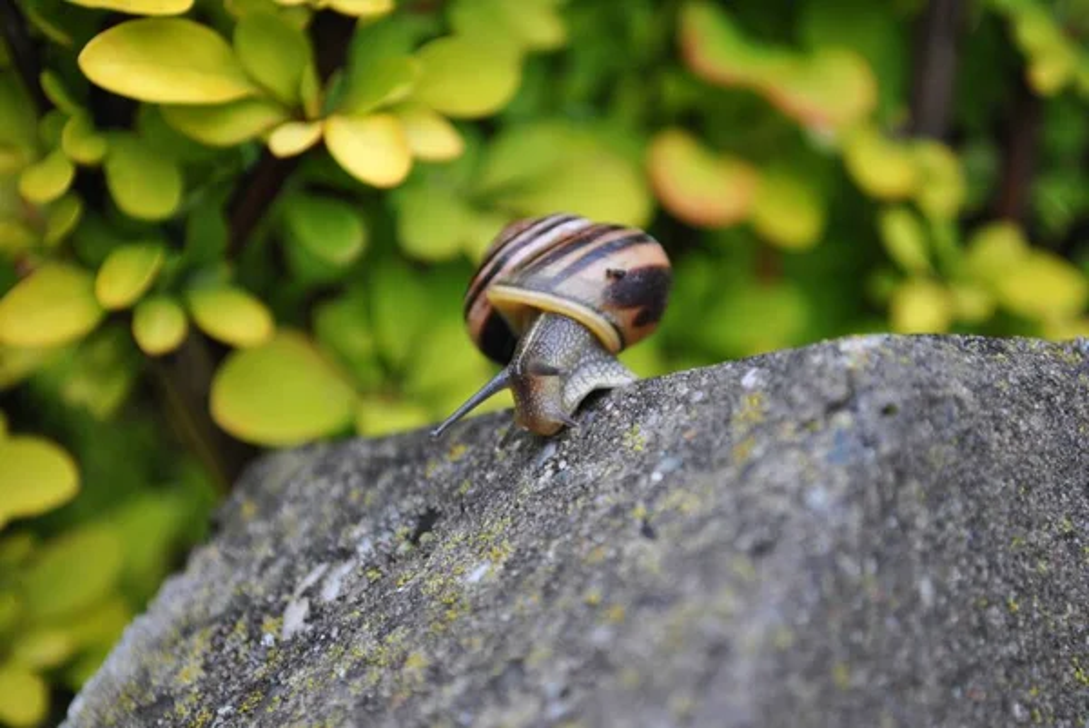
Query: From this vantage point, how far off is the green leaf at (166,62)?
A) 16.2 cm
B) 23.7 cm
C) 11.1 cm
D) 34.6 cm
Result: B) 23.7 cm
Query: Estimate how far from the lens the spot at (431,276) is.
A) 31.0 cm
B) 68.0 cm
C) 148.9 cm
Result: A) 31.0 cm
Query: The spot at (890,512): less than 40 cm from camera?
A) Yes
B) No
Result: A) Yes
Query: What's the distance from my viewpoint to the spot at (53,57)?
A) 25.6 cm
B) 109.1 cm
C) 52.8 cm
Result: A) 25.6 cm
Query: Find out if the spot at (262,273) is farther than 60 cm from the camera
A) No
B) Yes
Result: A) No
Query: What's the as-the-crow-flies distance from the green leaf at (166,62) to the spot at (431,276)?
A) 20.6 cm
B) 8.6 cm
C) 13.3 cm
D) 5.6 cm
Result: B) 8.6 cm
